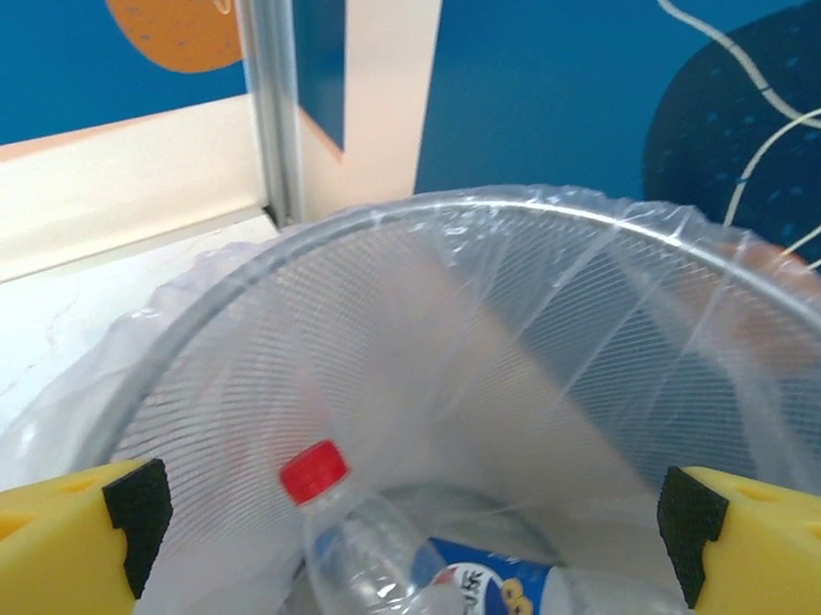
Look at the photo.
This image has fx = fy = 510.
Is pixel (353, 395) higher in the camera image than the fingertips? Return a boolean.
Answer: true
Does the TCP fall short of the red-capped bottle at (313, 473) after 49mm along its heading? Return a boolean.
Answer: true
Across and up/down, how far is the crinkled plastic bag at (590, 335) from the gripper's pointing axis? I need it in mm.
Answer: 84mm right; 47mm down
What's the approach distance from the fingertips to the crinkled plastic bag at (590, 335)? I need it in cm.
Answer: 14.0cm
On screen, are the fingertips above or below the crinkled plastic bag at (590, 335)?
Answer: below
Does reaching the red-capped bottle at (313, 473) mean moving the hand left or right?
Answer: left
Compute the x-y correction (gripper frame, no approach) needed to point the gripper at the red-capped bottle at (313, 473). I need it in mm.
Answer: 47mm left; 105mm down
